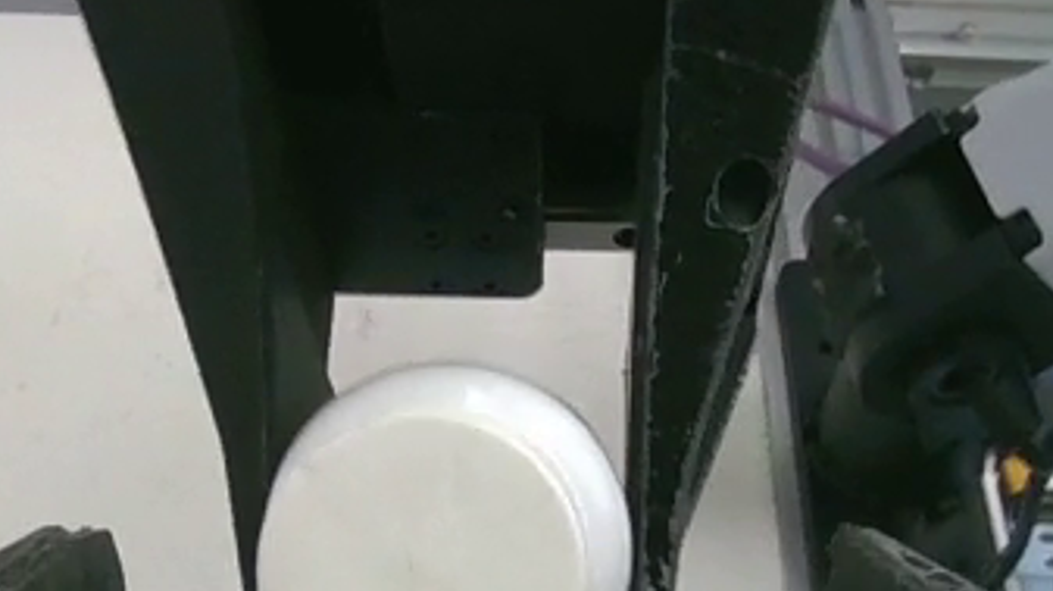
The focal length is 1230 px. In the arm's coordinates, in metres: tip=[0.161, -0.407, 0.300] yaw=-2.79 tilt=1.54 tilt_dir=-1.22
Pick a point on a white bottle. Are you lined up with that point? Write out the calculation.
White bottle: at (445, 551)
Going straight down, the gripper lands at: (464, 557)
Error right in the picture: about -0.002 m
Error up in the picture: about -0.003 m
Picture right, in the arm's axes = (cos(yaw), sin(yaw)) = (cos(-2.79), sin(-2.79)) = (-0.939, -0.344)
Picture up, in the arm's axes = (-sin(yaw), cos(yaw)) = (0.344, -0.939)
Move = error right * picture right + error up * picture up = -0.002 * (-0.939, -0.344) + (-0.003) * (0.344, -0.939) = (0.001, 0.004) m
New position = tip + move = (0.161, -0.407) + (0.001, 0.004) = (0.162, -0.403) m
Distance to move = sqrt(0.001^2 + 0.004^2) = 0.004 m
Lined up (within 0.02 m)? 0.004 < 0.02, so yes
